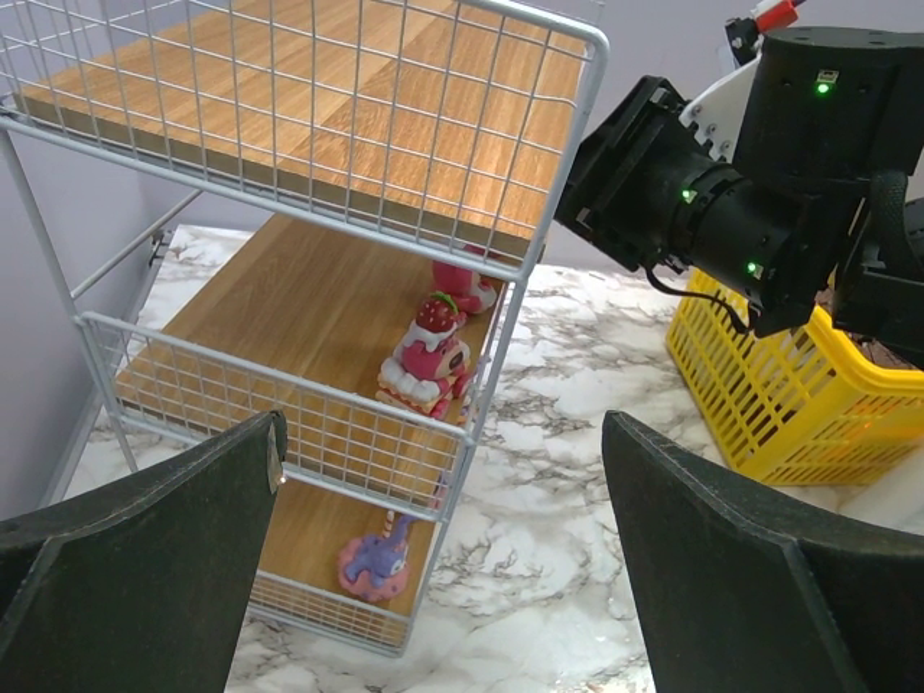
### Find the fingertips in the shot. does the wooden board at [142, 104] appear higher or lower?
Higher

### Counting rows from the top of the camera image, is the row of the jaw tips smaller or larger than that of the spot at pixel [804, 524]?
Smaller

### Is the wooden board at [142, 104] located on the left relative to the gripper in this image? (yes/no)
Yes

